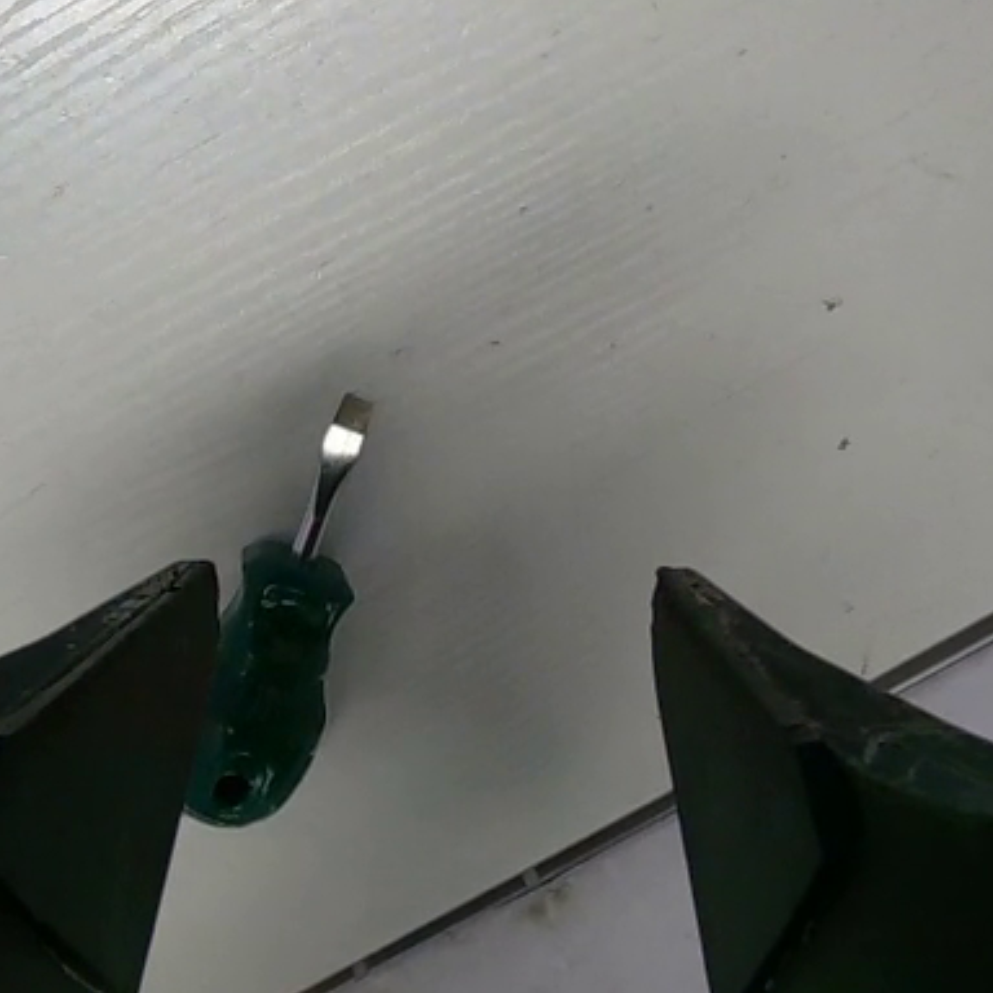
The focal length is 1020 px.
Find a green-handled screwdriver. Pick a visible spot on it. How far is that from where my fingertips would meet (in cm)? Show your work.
Where the fingertips would meet: pixel (430, 589), depth ≈ 14.9 cm
Green-handled screwdriver: pixel (265, 717), depth ≈ 21.2 cm
Forward = object depth − fingertip depth = 21.2 − 14.9 = 6.3 cm
Right of the fingertips ≈ -3.7 cm
Down from the fingertips ≈ 3.4 cm
Straight-line distance = √(forward² + right² + down²) = √(6.3² + (-3.7)² + 3.4²) = 8.1 cm
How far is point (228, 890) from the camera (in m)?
0.262
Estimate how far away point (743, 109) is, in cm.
21.3
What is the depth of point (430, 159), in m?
0.207
